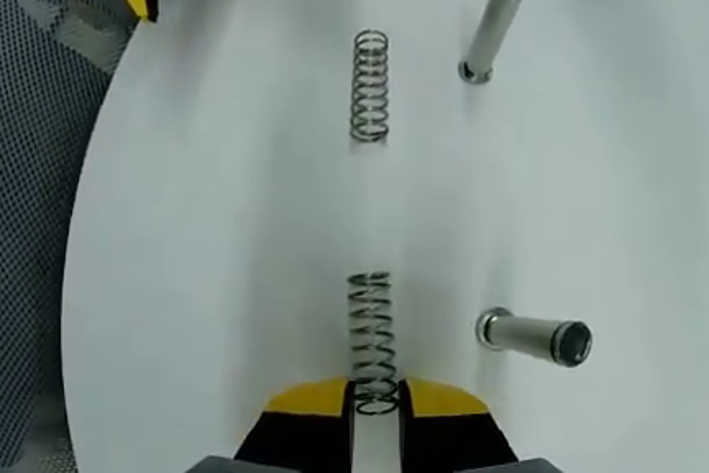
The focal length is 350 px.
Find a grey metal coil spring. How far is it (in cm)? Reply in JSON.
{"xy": [375, 371], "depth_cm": 12.0}
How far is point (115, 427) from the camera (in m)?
0.115
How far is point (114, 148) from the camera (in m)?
0.144
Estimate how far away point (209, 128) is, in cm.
14.3
